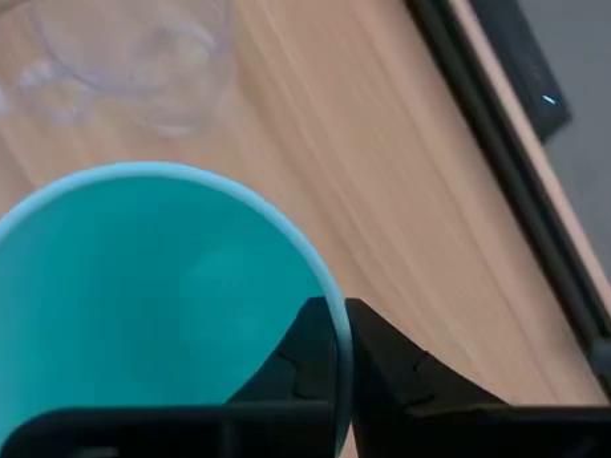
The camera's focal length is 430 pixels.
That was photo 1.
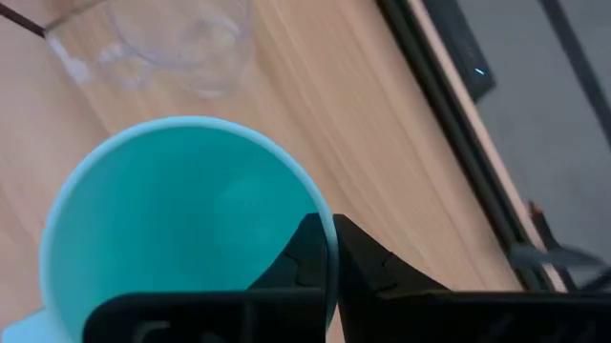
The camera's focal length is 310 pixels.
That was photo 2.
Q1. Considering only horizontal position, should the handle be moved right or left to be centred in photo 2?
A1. right

